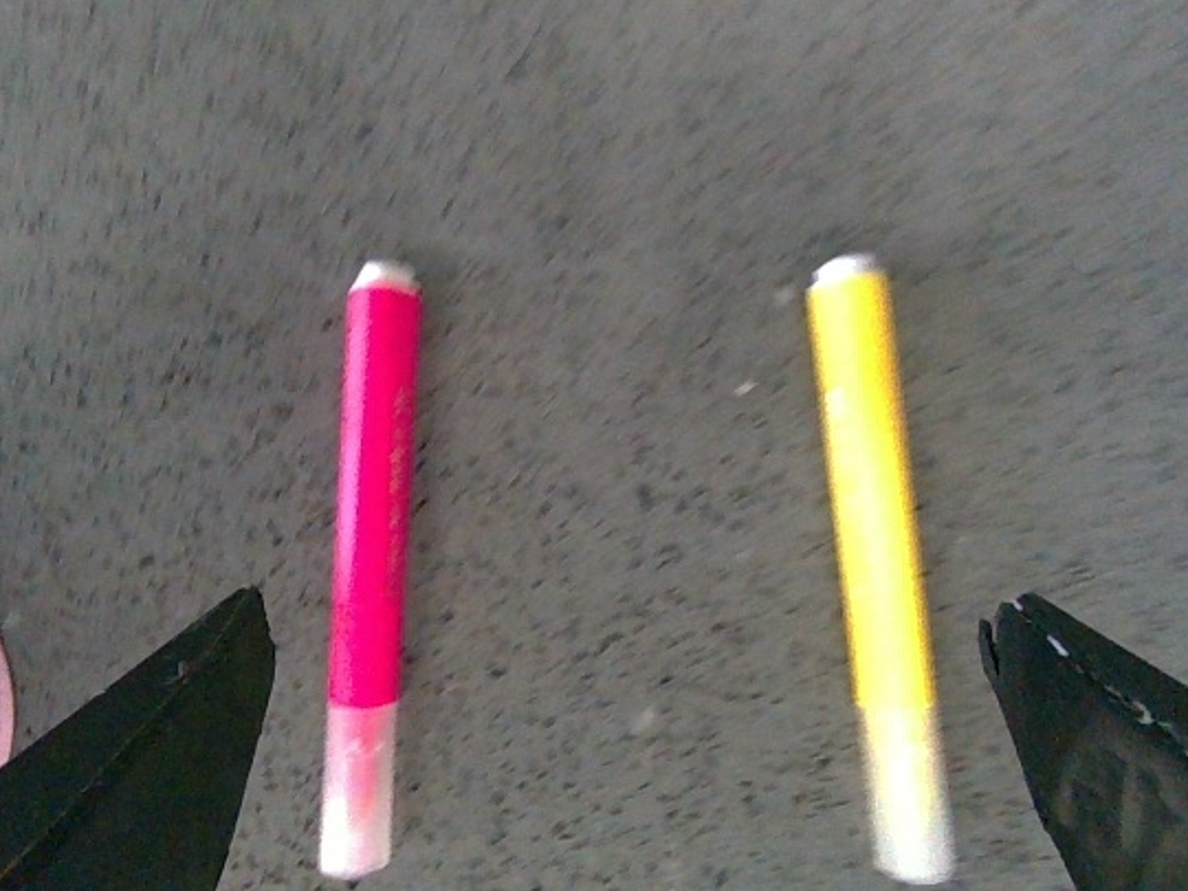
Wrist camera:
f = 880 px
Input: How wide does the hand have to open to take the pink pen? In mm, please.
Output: 15 mm
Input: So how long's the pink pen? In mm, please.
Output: 136 mm
